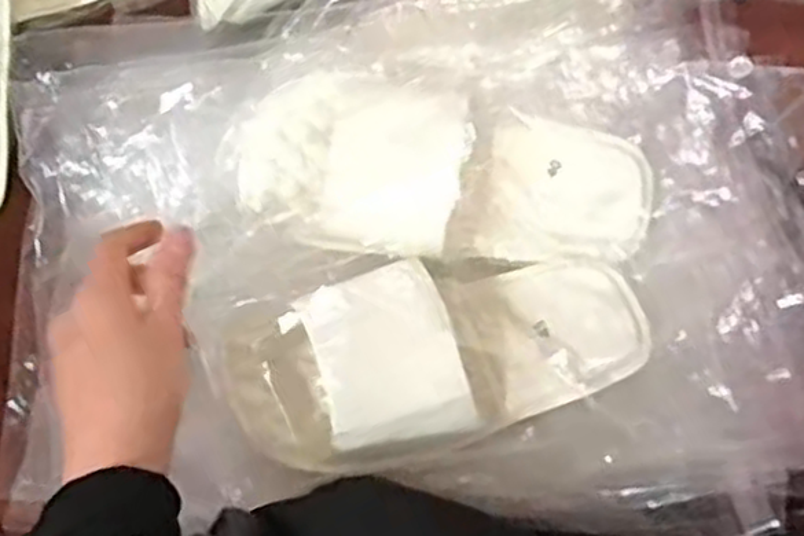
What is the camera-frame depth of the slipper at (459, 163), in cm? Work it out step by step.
Edges: (225, 139), (653, 179)
Physical span parallel to the image plane ~ 23.5 cm
Span in pixels = sqrt((653 - 225)**2 + (179 - 139)**2) = 430 px
Focal length ~ 910 px
Distance from the camera = focal length * physical span / span in pixels = 910 * 23.5 / 430 = 49.7 cm
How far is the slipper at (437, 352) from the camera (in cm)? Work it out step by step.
Edges: (236, 416), (630, 288)
Physical span parallel to the image plane ~ 21.2 cm
Span in pixels = sqrt((630 - 236)**2 + (416 - 288)**2) = 414 px
Distance from the camera = focal length * physical span / span in pixels = 910 * 21.2 / 414 = 46.6 cm
